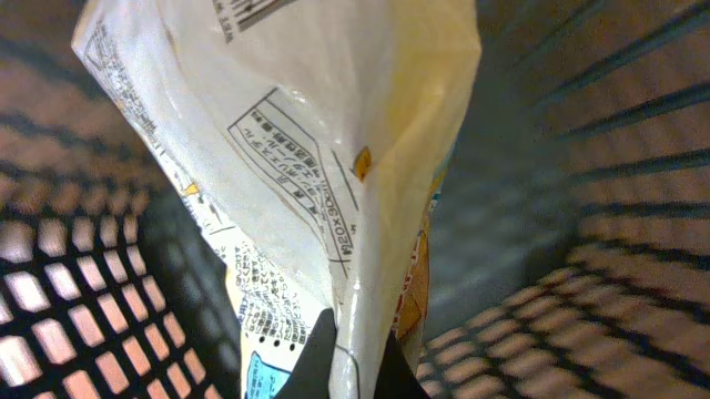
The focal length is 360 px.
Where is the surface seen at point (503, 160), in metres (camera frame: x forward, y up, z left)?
(0.287, 0.032, -0.117)

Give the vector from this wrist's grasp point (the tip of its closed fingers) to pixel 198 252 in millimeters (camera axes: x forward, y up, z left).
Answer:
(202, -9, 130)

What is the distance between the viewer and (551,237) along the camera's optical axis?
0.281m

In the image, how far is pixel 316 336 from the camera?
78 mm

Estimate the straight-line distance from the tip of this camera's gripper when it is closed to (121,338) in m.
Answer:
0.229

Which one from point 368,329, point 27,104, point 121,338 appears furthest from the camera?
point 121,338

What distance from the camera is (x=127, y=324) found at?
0.254m

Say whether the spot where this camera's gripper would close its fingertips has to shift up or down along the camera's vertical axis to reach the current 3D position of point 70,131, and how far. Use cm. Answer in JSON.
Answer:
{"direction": "up", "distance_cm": 7.5}

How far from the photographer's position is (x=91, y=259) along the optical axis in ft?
0.839

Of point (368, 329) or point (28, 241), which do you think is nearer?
point (368, 329)

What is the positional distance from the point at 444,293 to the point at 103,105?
10.70 inches

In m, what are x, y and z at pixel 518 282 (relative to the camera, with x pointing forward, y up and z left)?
(0.281, -0.064, -0.127)

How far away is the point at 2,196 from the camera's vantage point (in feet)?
0.693

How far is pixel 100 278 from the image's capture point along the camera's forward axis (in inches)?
10.05

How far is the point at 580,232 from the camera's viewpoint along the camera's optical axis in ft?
0.914

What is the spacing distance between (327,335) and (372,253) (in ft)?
0.070

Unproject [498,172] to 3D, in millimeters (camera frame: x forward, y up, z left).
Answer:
(287, 22, -113)

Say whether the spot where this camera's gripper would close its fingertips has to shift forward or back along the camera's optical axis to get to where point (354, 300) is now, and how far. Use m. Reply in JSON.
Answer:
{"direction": "back", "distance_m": 0.021}

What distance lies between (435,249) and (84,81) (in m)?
0.258

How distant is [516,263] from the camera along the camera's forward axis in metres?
0.284

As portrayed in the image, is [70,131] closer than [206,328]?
Yes

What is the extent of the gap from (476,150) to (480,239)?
2.84 inches

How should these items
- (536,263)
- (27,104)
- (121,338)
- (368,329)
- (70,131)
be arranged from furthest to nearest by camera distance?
1. (536,263)
2. (121,338)
3. (70,131)
4. (27,104)
5. (368,329)

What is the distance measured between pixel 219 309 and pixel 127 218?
10.4 centimetres

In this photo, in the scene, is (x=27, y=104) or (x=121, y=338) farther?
(x=121, y=338)

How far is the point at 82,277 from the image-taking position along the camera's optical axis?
0.245 m

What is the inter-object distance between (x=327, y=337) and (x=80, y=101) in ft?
0.713
